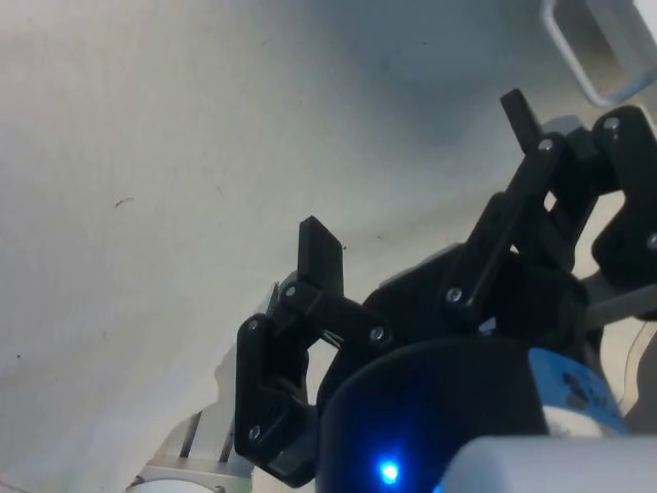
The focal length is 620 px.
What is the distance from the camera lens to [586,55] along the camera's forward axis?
55.7cm

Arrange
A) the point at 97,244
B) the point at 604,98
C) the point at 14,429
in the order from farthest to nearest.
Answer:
the point at 14,429, the point at 97,244, the point at 604,98

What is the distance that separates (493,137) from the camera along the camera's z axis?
56.8 centimetres

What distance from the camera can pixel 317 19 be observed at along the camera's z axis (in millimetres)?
505

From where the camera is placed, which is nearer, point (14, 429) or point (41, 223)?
point (41, 223)

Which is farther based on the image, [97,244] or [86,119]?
[97,244]

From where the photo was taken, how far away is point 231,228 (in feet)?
1.81

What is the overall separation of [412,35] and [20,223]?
360 millimetres

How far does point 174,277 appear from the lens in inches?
21.99

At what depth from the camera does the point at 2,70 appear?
1.566ft

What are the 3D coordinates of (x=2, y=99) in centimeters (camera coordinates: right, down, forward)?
(-25.2, -12.2, 48.4)

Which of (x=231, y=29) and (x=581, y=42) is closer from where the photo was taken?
(x=231, y=29)

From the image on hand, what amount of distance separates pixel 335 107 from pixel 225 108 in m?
0.09

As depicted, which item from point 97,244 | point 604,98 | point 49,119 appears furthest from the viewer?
point 97,244

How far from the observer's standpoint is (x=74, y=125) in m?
0.50

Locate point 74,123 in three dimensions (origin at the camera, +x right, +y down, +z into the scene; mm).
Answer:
(-203, -106, 499)

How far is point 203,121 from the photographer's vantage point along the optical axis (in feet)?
1.70

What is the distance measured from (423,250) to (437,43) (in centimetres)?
18.5

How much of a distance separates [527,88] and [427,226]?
149mm

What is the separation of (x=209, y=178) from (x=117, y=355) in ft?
0.61

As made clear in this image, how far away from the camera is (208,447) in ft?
2.06

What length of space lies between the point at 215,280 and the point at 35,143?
18.4cm

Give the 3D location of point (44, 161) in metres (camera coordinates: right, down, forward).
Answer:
(-0.230, -0.077, 0.505)
